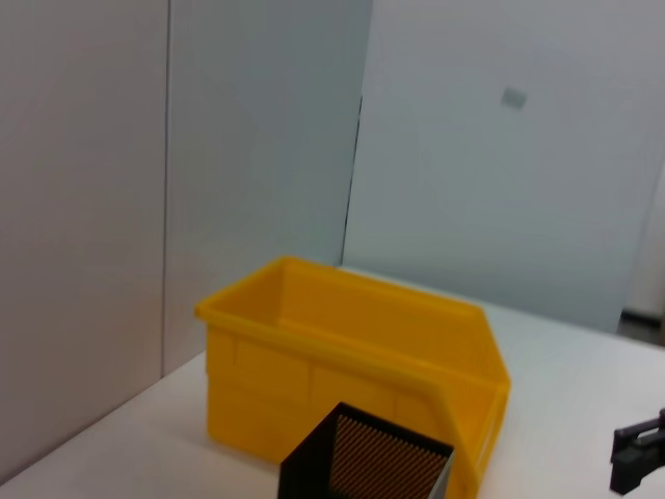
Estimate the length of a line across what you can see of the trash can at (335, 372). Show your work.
Actual span ≈ 24.4 cm
Opposite edges: (206, 342), (504, 412)
Span in the image = √((504 − 206)² + (412 − 342)²) = 306 px
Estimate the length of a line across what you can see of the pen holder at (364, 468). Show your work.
Actual span ≈ 9.0 cm
Opposite edges: (293, 450), (453, 450)
Span in the image = 453 − 293 = 160 px
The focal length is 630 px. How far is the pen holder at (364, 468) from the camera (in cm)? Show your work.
Distance = focal length × actual span ÷ span in the image = 630 × 9.0 ÷ 160 = 35.4 cm
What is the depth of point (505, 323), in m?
0.779
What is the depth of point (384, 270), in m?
0.934
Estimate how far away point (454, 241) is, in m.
0.898
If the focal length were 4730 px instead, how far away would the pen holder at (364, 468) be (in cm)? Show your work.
Distance = focal length × actual span ÷ span in the image = 4730 × 9.0 ÷ 160 = 266.1 cm
